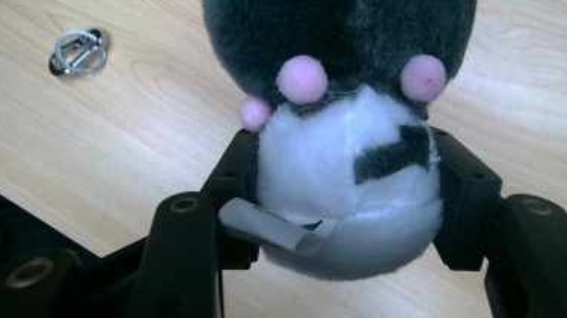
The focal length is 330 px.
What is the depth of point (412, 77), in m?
0.069
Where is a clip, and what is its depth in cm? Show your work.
Position in the image: (79, 50)
Edges: (52, 54), (106, 50)
Size in pixels = √((106 − 52)² + (54 − 50)²) = 54 px
Actual size ≈ 3.8 cm
Distance = focal length × actual size ÷ size in pixels = 330 × 3.8 ÷ 54 = 23.2 cm
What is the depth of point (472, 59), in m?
0.222
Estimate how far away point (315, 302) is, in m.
0.231
